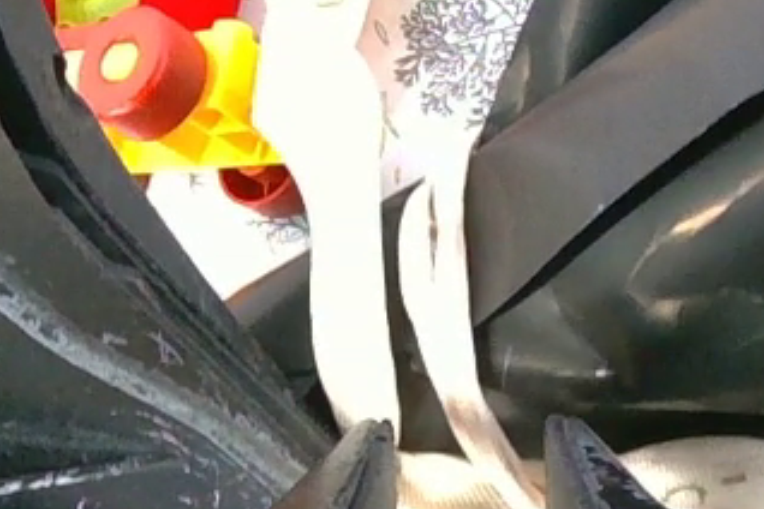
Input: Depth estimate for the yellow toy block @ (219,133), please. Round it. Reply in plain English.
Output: The distance from the camera to the yellow toy block @ (219,133) comes out to 24 cm.
